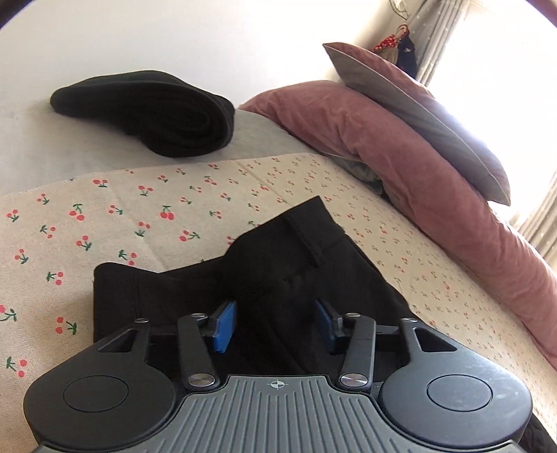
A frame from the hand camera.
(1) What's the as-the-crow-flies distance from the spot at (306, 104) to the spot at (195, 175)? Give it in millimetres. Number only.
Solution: 460
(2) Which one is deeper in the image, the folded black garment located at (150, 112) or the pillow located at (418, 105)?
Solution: pillow
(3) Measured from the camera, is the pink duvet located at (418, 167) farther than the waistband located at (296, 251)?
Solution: yes
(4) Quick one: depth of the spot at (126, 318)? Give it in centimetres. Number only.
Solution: 10.8
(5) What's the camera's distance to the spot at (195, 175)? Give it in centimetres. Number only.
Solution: 27.0
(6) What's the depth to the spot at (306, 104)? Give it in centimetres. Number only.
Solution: 59.9
